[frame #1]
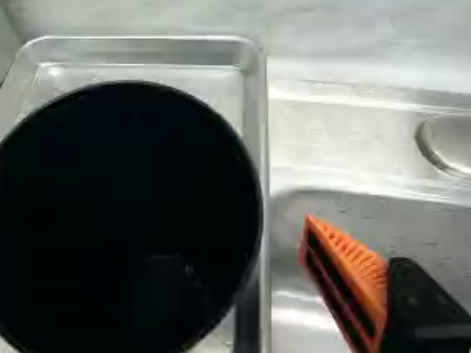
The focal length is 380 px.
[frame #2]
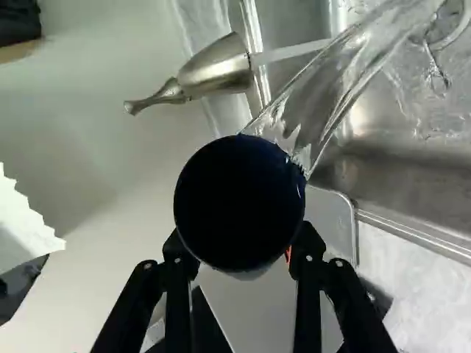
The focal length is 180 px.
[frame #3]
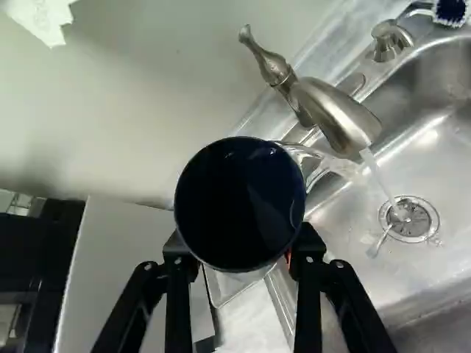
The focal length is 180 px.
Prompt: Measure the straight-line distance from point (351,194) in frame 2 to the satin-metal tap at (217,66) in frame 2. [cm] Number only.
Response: 31.6

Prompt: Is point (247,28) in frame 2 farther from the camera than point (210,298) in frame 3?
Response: Nope

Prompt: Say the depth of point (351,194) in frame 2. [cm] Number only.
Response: 33.6

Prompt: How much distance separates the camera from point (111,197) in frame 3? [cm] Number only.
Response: 53.3

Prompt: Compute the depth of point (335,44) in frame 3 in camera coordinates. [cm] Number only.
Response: 40.0

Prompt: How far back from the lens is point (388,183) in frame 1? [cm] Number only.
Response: 31.9

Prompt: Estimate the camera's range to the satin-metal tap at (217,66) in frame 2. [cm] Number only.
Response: 16.6

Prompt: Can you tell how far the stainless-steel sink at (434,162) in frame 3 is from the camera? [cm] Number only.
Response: 41.3

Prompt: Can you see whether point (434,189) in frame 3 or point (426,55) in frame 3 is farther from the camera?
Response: point (434,189) in frame 3

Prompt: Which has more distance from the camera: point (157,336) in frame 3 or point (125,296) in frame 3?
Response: point (157,336) in frame 3

